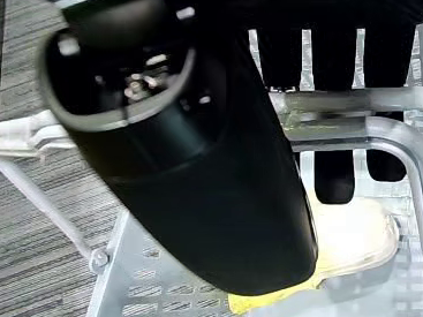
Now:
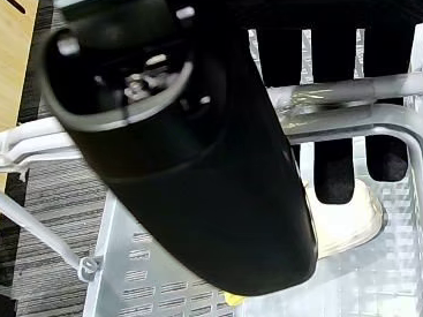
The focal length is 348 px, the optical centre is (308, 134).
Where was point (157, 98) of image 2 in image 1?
on the gripper
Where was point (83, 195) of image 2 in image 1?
[51, 243]
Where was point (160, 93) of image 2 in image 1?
on the gripper
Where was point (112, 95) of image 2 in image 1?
on the gripper
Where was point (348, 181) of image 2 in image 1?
on the gripper
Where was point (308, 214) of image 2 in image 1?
on the gripper
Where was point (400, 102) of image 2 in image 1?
on the gripper
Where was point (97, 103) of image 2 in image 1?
on the gripper
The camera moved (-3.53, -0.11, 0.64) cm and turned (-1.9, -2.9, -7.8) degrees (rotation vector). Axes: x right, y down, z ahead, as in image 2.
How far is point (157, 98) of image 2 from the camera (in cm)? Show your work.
Same point in image 1: it moves with the camera, so can't triangulate
Estimated depth ≈ 4.9 cm
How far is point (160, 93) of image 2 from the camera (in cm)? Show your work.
Same point in image 1: it moves with the camera, so can't triangulate
Estimated depth ≈ 4.9 cm
